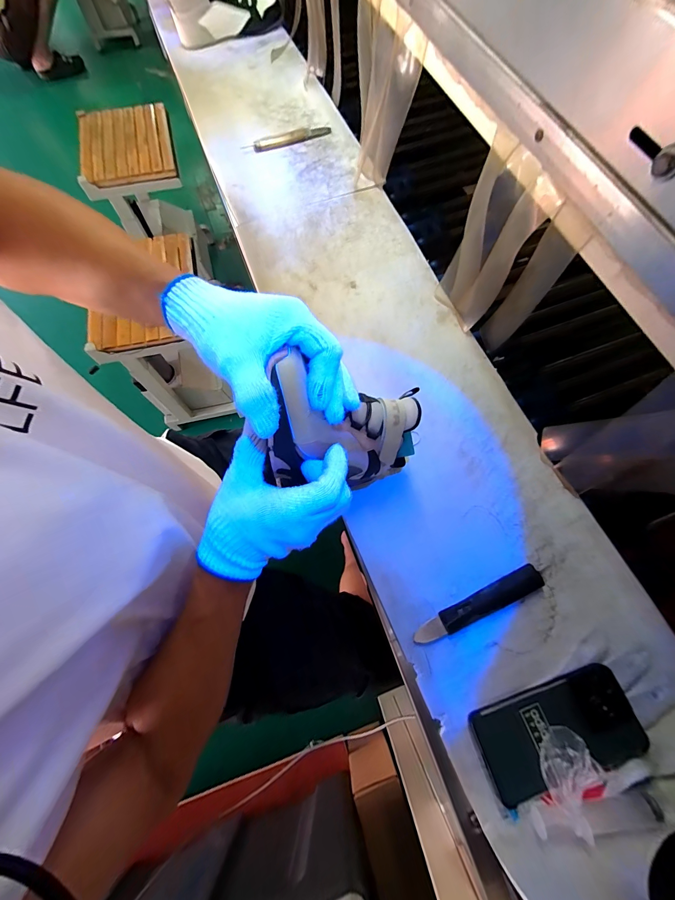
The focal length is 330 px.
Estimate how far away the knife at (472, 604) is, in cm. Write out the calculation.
Edges: (414, 641), (540, 574)
Real size parallel to the image plane ≈ 16.9 cm
Apparent size = √((540 − 414)² + (641 − 574)²) = 143 px
Distance from the camera = focal length × real size / apparent size = 330 × 16.9 / 143 = 39.0 cm
